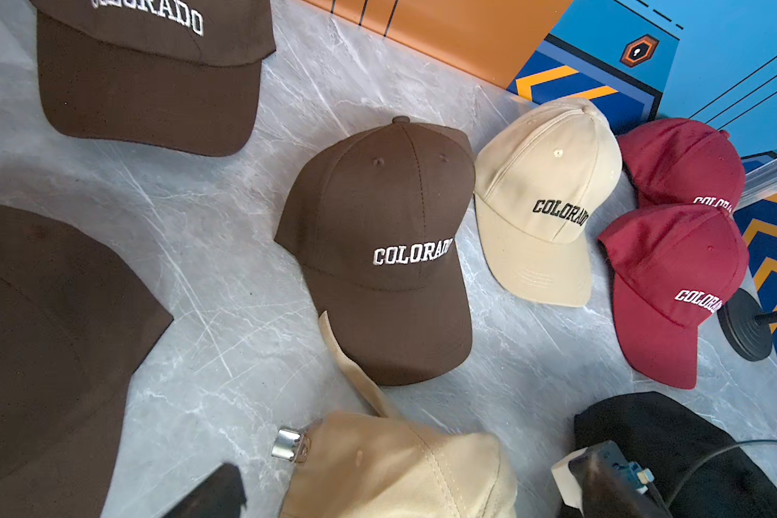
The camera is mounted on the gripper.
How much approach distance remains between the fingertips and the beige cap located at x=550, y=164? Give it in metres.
0.338 m
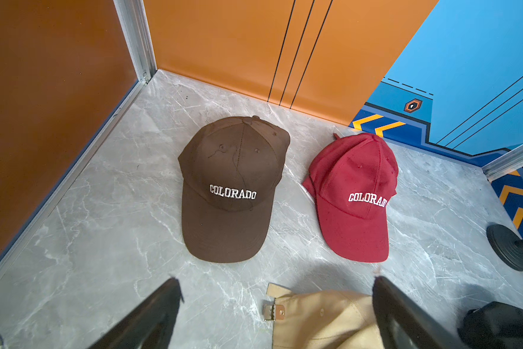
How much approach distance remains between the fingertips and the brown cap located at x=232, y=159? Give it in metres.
0.217 m
